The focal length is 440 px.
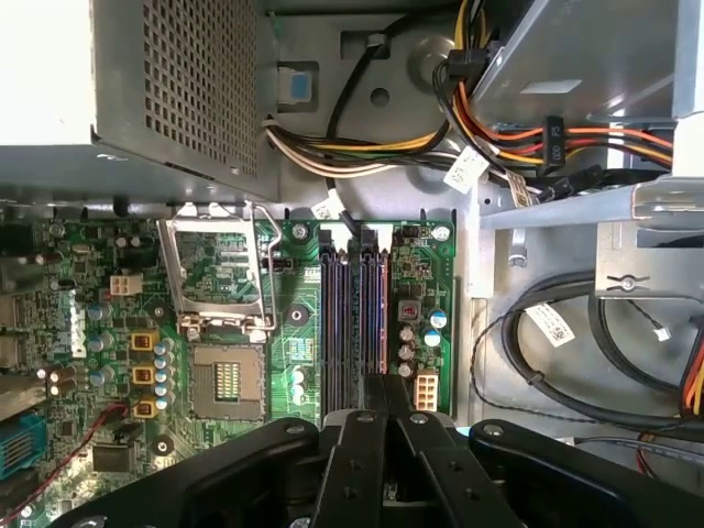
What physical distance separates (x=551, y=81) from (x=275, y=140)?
122 mm

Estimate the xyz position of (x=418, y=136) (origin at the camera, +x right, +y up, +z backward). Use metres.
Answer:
(0.034, 0.069, -0.227)

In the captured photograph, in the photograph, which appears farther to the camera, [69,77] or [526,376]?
[526,376]

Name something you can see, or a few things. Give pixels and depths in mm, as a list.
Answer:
- ram [382, 314]: 218 mm
- cpu socket [226, 375]: 233 mm

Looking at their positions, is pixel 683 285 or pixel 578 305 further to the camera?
pixel 578 305

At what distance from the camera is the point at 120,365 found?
0.237 metres

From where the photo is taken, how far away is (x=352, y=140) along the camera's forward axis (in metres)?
0.220

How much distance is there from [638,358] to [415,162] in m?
0.160

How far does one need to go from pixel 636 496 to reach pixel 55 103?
131mm

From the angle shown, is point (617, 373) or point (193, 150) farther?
point (617, 373)

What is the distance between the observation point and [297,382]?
0.731 feet

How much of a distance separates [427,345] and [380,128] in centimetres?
11.6

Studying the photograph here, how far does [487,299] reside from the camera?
23.6 centimetres

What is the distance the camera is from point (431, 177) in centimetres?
22.9

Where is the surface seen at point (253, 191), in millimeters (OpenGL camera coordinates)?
(-43, 34, -189)

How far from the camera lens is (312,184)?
9.16 inches

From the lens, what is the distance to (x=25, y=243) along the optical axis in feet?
0.745

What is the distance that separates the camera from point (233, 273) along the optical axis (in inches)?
9.01
